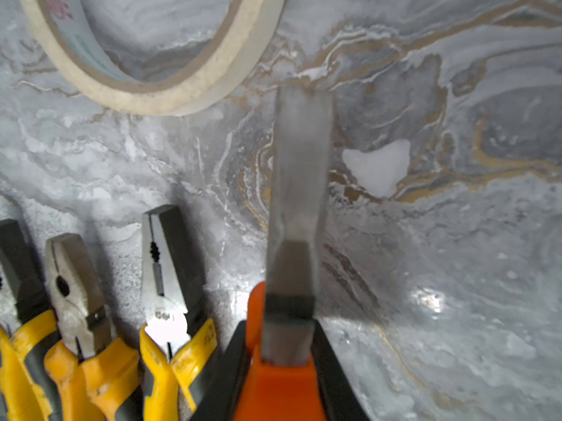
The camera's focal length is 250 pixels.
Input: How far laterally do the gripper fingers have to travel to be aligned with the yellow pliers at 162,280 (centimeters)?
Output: 4.8 to the left
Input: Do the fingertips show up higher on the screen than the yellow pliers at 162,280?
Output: no
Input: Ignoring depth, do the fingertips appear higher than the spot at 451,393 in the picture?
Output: yes
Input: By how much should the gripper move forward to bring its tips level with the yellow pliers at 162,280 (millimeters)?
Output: 11
